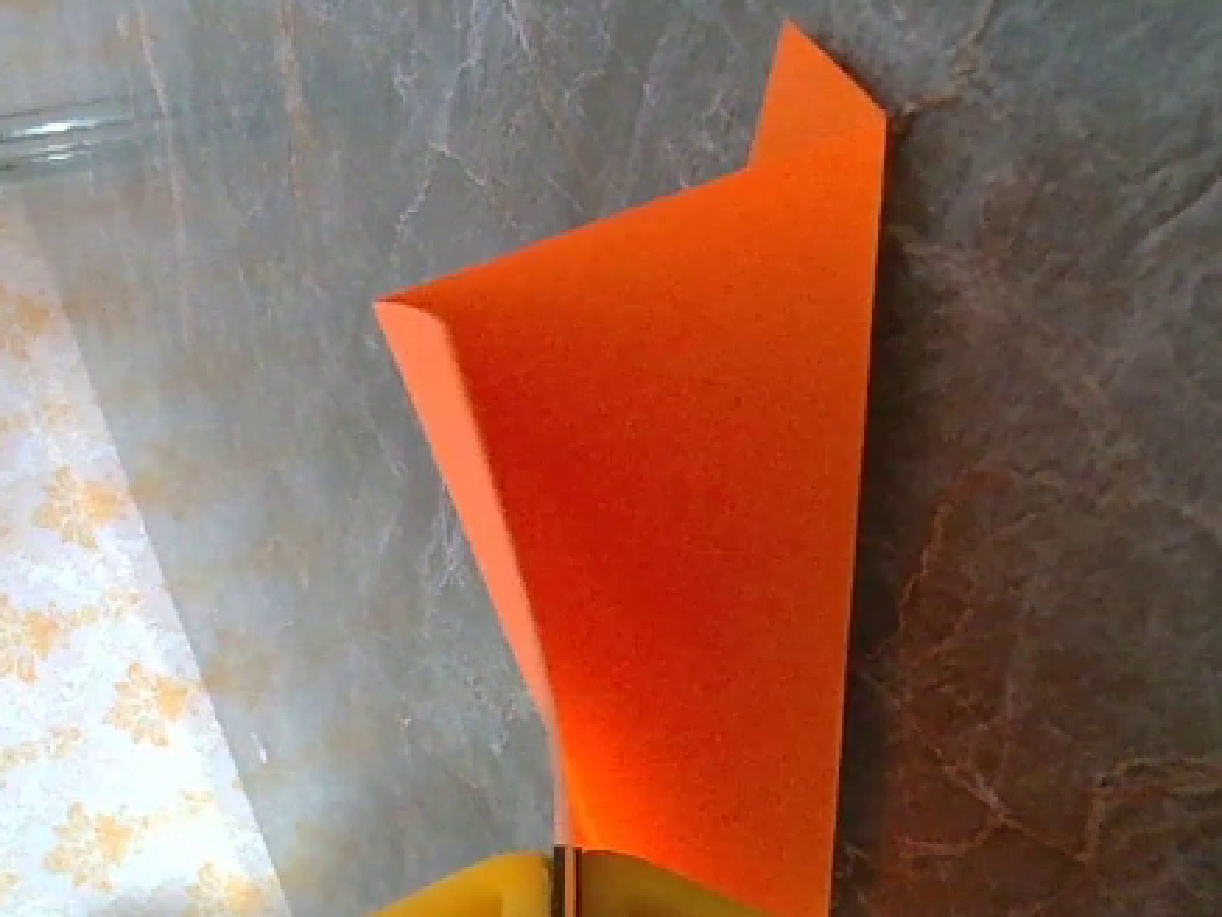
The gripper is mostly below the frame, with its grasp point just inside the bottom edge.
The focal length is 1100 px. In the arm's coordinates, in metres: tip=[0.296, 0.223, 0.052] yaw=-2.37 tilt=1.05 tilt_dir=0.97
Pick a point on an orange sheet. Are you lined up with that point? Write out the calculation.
Orange sheet: pixel (636, 390)
Spot straight below the gripper: (896, 747)
Error right in the picture ≈ -0.020 m
Error up in the picture ≈ 0.037 m
Picture right, in the arm's axes = (cos(yaw), sin(yaw)) = (cos(-2.37), sin(-2.37)) = (-0.717, -0.697)
Picture up, in the arm's axes = (-sin(yaw), cos(yaw)) = (0.697, -0.717)
Move = error right * picture right + error up * picture up = -0.020 * (-0.717, -0.697) + 0.037 * (0.697, -0.717) = (0.040, -0.013) m
Target = tip + move = (0.296, 0.223) + (0.040, -0.013) = (0.336, 0.210) m
Distance to move = sqrt(0.040^2 + (-0.013)^2) = 0.042 m
Lined up (within 0.02 m)? 0.042 >= 0.02, so no
